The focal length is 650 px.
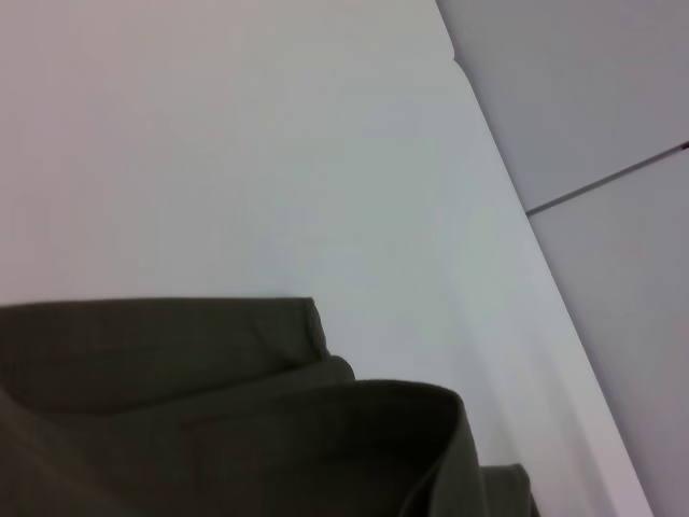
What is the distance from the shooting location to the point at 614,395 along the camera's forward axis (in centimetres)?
67.4

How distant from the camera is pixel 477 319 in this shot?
49.1cm

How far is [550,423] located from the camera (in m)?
0.525

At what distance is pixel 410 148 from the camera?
516mm

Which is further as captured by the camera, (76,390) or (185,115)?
(185,115)

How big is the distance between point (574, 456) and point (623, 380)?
6.64 inches

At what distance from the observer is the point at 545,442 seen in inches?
19.76

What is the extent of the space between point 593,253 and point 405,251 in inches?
12.68

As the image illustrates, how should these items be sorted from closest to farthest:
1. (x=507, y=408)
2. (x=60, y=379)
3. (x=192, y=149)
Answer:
(x=60, y=379)
(x=192, y=149)
(x=507, y=408)

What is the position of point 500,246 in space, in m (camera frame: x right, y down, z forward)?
(0.148, -0.015, 0.597)

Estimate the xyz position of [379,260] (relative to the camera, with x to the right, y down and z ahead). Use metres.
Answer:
(0.026, -0.002, 0.404)

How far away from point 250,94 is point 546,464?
34.0 cm

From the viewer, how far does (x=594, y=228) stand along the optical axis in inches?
26.50

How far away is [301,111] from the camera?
15.65 inches

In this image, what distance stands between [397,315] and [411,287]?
35mm

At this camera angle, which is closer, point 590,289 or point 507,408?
point 507,408

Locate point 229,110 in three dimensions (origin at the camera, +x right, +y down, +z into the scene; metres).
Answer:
(-0.055, -0.078, 0.337)

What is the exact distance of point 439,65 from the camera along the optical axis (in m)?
0.661

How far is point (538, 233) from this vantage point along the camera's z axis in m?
0.703

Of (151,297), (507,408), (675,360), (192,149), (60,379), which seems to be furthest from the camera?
(675,360)

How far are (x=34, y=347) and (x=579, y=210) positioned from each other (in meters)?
0.591

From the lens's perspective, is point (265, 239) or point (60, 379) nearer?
point (60, 379)

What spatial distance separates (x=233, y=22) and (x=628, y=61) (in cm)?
43.9
